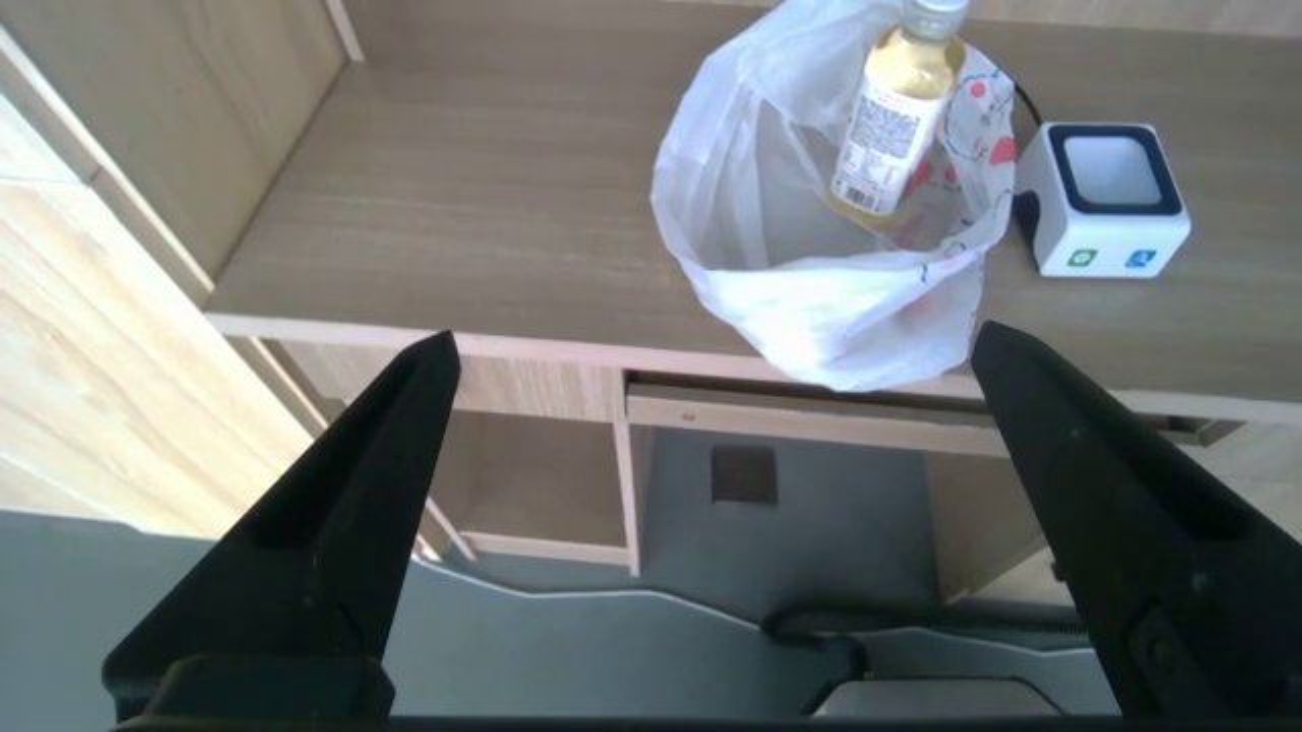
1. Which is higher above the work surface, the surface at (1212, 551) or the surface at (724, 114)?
the surface at (1212, 551)
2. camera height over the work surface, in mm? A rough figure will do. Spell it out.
three hundred ninety-four millimetres
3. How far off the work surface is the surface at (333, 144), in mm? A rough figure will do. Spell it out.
zero millimetres
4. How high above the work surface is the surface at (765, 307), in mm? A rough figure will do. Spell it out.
fifty-seven millimetres
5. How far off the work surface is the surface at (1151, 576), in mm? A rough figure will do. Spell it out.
three hundred ten millimetres
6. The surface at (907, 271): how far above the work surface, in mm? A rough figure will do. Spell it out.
eighty-six millimetres
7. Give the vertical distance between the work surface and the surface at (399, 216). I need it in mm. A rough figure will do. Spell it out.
zero millimetres
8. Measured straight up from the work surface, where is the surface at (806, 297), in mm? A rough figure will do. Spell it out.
sixty-seven millimetres
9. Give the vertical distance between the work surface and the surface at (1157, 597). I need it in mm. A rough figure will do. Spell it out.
three hundred ten millimetres
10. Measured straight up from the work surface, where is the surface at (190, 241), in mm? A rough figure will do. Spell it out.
thirty-three millimetres
